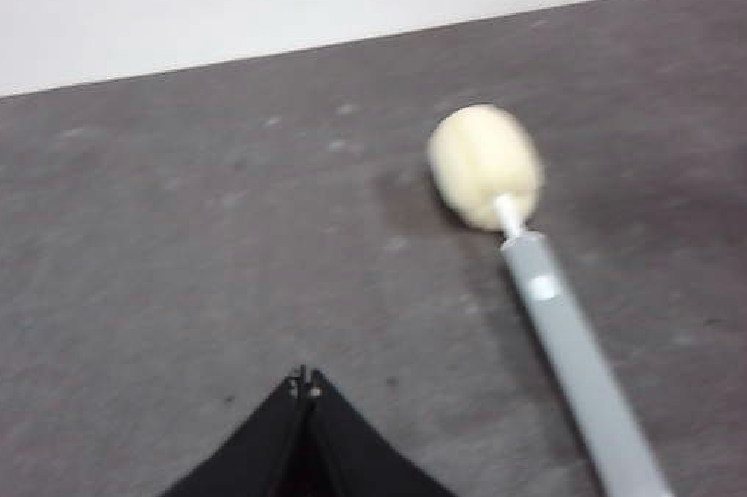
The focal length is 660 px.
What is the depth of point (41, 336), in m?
0.353
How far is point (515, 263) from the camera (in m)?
0.321
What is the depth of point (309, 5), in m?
0.700
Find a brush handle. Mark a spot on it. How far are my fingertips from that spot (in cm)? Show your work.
Where the fingertips would meet: pixel (304, 393), depth ≈ 13.3 cm
Brush handle: pixel (639, 493), depth ≈ 22.0 cm
Forward = object depth − fingertip depth = 22.0 − 13.3 = 8.7 cm
Right of the fingertips ≈ 11.0 cm
Down from the fingertips ≈ 5.0 cm
Straight-line distance = √(forward² + right² + down²) = √(8.7² + 11.0² + 5.0²) = 14.9 cm
